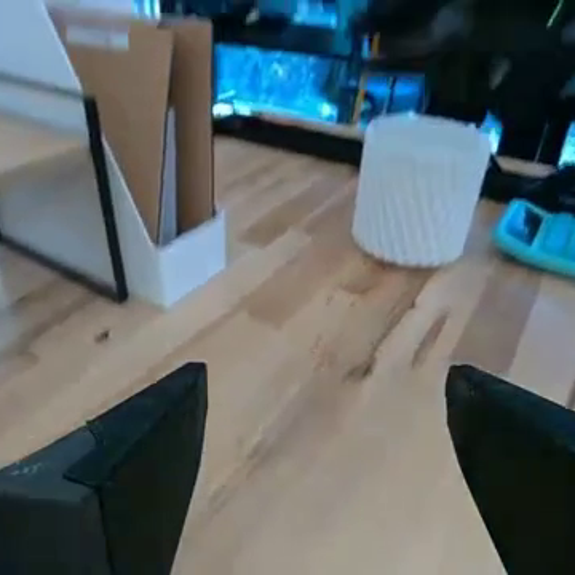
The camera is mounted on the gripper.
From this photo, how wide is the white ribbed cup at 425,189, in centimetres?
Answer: 11.6 cm or so.
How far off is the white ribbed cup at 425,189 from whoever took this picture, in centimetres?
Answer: It's roughly 48.6 cm from the lens.
